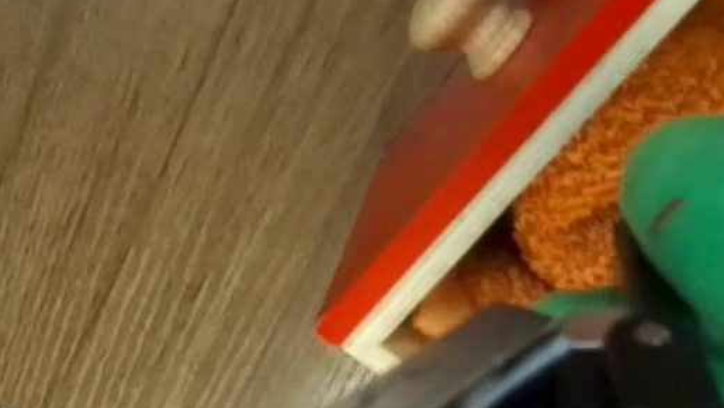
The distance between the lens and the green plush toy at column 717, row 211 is 15.0 centimeters.
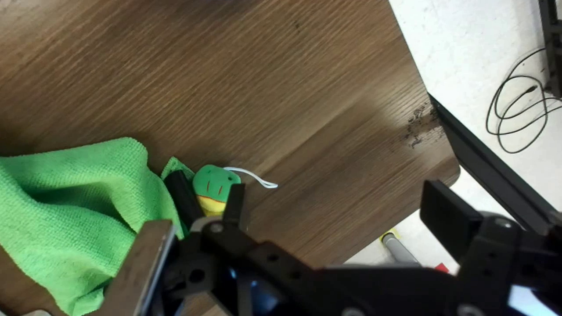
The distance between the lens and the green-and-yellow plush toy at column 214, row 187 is 26.7 centimeters.
